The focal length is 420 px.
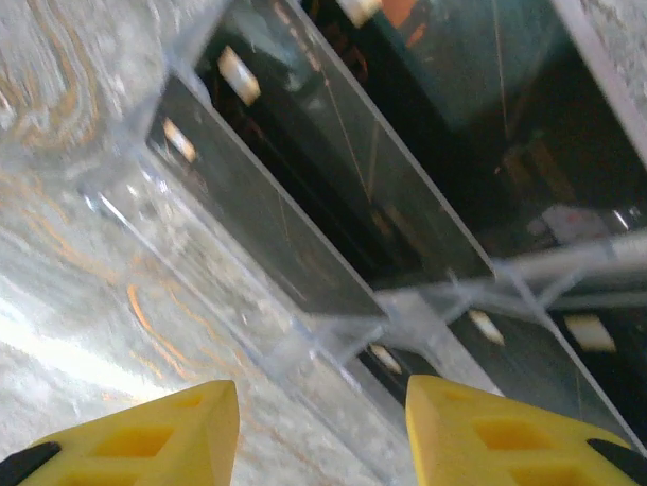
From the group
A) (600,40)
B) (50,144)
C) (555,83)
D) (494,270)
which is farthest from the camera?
(600,40)

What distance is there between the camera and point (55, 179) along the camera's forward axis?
6.22 inches

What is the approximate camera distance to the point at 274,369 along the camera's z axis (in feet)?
0.619

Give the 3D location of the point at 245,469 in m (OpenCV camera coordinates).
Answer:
(-0.037, 0.107, 0.194)

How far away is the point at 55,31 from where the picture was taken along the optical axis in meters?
0.150

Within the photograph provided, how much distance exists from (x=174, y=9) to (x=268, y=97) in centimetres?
9.1

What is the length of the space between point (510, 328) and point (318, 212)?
6.2 cm

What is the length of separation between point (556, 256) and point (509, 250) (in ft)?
0.035

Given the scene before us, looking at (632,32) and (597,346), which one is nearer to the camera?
(597,346)

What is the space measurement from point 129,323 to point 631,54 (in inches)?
10.33

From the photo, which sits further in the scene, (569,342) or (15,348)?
(15,348)

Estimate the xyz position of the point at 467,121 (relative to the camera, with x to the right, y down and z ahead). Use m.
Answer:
(0.031, -0.027, 0.090)

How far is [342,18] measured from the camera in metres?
0.089

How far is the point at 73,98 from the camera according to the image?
0.507 ft

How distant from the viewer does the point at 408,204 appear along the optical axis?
0.321 ft

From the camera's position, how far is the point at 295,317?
187mm

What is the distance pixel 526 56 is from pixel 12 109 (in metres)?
0.172

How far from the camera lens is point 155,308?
0.570ft

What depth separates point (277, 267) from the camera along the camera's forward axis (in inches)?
5.66

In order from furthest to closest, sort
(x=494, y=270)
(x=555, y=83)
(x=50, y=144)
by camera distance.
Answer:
(x=50, y=144) → (x=494, y=270) → (x=555, y=83)

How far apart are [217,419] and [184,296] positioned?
0.105m

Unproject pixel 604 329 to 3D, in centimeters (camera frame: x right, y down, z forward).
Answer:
(7.2, 2.2, 10.6)

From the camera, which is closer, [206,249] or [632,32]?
[206,249]
